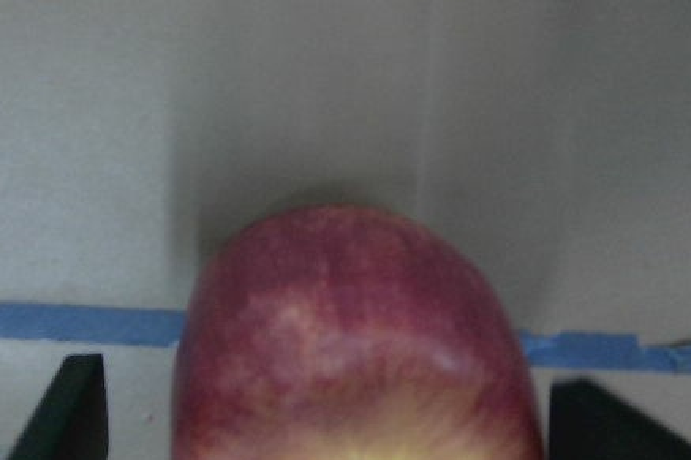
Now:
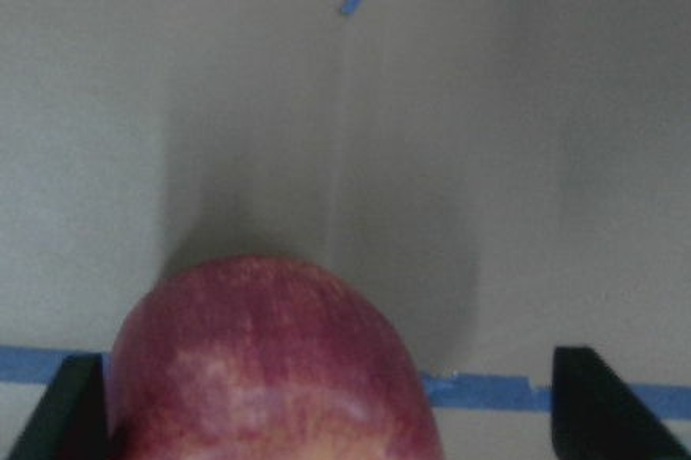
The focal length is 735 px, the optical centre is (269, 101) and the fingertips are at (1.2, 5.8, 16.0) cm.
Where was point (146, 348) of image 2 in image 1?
[218, 295]
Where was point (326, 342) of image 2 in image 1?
[408, 287]
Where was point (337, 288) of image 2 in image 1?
[422, 235]
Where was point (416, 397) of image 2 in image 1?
[509, 348]
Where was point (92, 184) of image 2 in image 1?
[170, 136]
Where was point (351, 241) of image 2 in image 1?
[442, 188]
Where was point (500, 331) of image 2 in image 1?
[605, 285]
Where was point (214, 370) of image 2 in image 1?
[287, 315]
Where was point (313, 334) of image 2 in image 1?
[394, 279]
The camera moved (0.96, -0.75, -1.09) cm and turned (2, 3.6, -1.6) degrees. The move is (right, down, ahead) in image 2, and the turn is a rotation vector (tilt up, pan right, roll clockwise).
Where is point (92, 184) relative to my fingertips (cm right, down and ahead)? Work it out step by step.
Same point in image 1: (170, 136)
Lens distortion: small
With the camera's turn undone = (170, 136) rotated by (-2, -3.6, 1.6) degrees = (121, 159)
Disparity in x = 121 - 92 = 29 px
Pixels from centre = 121 - 269 = -148 px
Depth = (focal length · move right - pixels from centre · move ahead) / disparity = (735 · 0.96 - (-148) · (-1.09)) / 29 = (705.6 - 161.32) / 29 = 544.28 / 29 = 18.8 cm
Right of the camera = (x - centre x) · depth / focal length = (92 - 269) · 18.8 / 735 = -4.5 cm
Down from the camera = (y - centre y) · depth / focal length = (184 - 101) · 18.8 / 735 = 2.1 cm
Offset = (right, down, depth) - fingertips = (-4.5, 2.1, 18.8) - (1.2, 5.8, 16.0) = (-5.7, -3.7, 2.8) cm
Between the fingers? no
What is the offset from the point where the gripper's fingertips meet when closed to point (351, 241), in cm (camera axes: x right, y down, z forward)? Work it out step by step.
Same point in image 1: (442, 188)
Lens distortion: small
With the camera's turn undone = (442, 188) rotated by (-2, -3.6, 1.6) degrees = (392, 217)
Disparity in x = 392 - 351 = 41 px
Pixels from centre = 392 - 269 = 123 px
Depth = (focal length · move right - pixels from centre · move ahead) / disparity = (735 · 0.96 - 123 · (-1.09)) / 41 = (705.6 - (-134.07)) / 41 = 839.67 / 41 = 20.5 cm
Right of the camera = (x - centre x) · depth / focal length = (351 - 269) · 20.5 / 735 = 2.3 cm
Down from the camera = (y - centre y) · depth / focal length = (241 - 101) · 20.5 / 735 = 3.9 cm
Offset = (right, down, depth) - fingertips = (2.3, 3.9, 20.5) - (1.2, 5.8, 16.0) = (1.1, -1.9, 4.5) cm
Between the fingers? no
